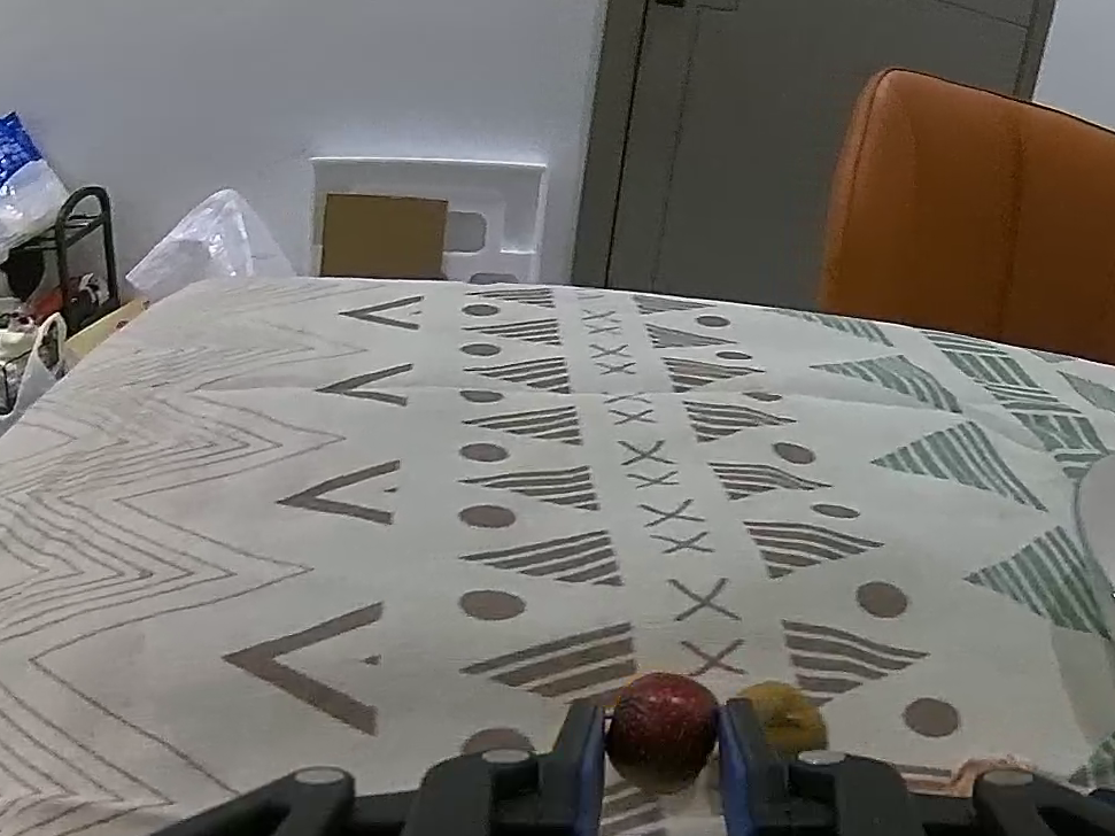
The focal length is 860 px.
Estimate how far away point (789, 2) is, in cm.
138.1
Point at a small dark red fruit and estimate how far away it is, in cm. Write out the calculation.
Position in the image: (664, 721)
Edges: (648, 790), (675, 675)
Size in pixels = sqrt((675 - 648)^2 + (790 - 675)^2) = 118 px
True size: about 2.1 cm
Distance from the camera = focal length * true size / size in pixels = 860 * 2.1 / 118 = 15.3 cm
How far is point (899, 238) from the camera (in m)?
0.663
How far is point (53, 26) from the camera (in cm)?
115.8
